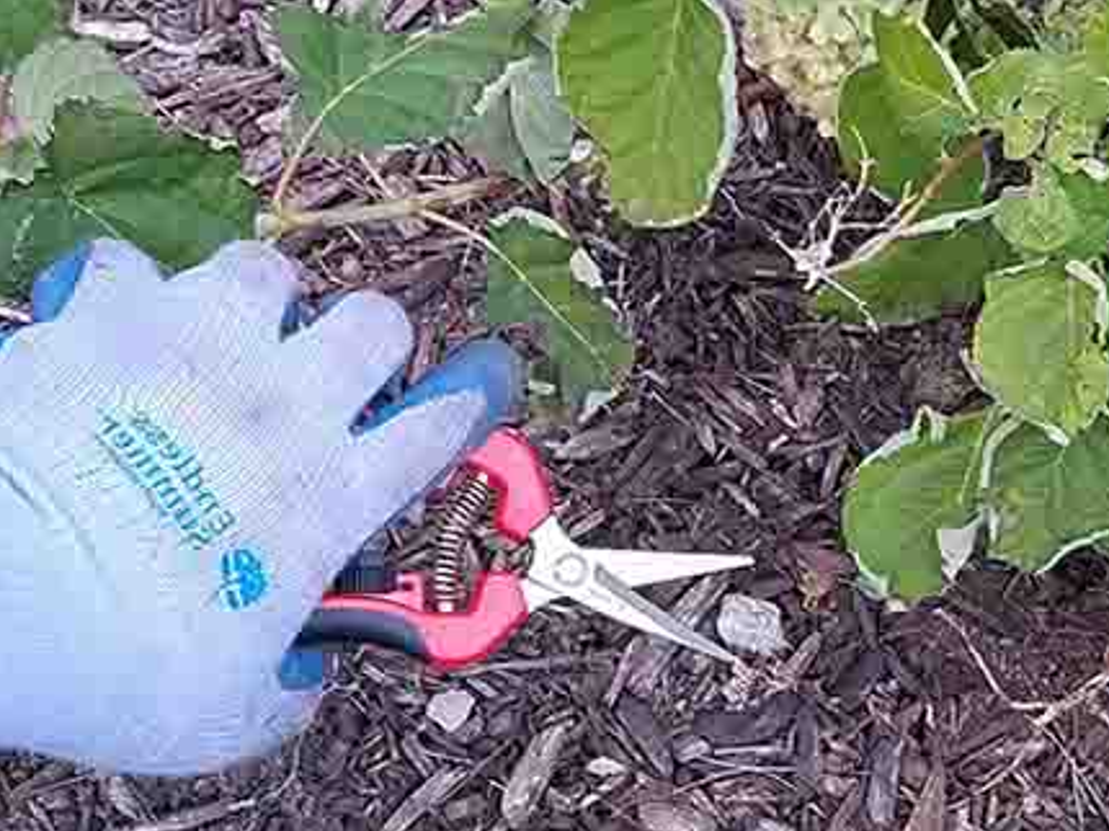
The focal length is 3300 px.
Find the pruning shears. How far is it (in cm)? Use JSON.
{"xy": [504, 594], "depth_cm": 90.5}
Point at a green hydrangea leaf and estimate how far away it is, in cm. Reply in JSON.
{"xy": [112, 200], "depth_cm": 84.9}
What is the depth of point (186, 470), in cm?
85.7
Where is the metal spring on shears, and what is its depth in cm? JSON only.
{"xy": [457, 540], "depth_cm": 91.7}
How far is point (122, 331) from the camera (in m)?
0.864
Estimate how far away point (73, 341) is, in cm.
85.9
